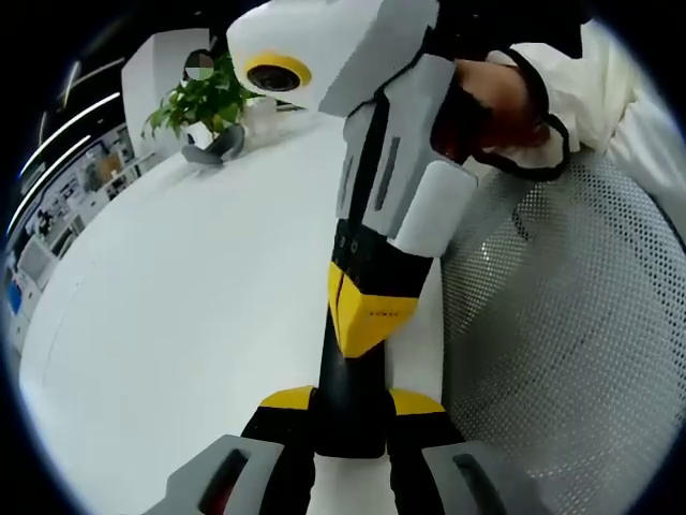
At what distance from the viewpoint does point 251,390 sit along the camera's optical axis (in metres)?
0.12

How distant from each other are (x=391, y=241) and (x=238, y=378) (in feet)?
0.43

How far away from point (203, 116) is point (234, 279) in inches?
20.23

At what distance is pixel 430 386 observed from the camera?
0.401 feet

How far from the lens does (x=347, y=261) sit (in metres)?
0.10

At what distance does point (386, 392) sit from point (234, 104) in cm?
63.0

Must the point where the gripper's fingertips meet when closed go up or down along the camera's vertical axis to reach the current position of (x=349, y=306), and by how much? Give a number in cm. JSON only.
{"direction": "up", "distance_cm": 3.8}

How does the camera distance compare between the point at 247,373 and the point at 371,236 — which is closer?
the point at 371,236

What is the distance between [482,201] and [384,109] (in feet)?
0.47

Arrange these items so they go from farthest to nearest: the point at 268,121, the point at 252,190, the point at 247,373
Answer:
the point at 268,121 → the point at 252,190 → the point at 247,373

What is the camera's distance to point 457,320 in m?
0.16

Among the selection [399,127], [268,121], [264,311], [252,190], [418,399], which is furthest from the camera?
[268,121]

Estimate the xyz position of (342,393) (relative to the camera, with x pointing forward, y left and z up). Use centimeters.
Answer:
(10.6, 0.6, -6.1)

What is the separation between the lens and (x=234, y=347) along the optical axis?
14.1cm

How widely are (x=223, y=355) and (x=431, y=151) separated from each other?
6.65 inches

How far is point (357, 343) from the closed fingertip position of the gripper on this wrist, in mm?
28

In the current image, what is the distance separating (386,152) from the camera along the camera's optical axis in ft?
0.23

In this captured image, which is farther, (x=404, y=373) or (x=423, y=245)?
(x=404, y=373)

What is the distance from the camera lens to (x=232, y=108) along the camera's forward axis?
15.03 inches

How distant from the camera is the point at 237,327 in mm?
152

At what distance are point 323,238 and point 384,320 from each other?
0.470ft

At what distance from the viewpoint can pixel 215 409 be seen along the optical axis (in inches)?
4.27

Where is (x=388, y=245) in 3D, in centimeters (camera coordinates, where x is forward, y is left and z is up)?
(7.6, -1.2, 1.0)

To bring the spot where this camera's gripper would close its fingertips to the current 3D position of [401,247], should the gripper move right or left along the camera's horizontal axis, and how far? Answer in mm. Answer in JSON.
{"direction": "right", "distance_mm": 18}

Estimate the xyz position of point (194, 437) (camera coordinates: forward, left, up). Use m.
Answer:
(0.091, 0.105, -0.106)

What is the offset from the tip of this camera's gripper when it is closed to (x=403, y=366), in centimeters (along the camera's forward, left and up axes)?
(0.8, -3.3, -0.7)

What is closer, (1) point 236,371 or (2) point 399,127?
(2) point 399,127
